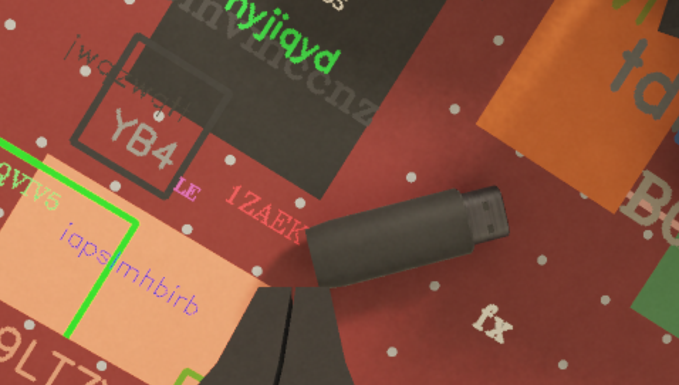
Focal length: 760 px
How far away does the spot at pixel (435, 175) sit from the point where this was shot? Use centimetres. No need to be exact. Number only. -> 18
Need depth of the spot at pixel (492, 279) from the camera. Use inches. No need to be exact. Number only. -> 7
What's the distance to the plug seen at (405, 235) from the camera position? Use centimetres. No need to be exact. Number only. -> 17
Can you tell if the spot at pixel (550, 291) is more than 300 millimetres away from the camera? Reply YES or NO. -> NO.
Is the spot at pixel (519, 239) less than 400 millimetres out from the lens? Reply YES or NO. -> YES.
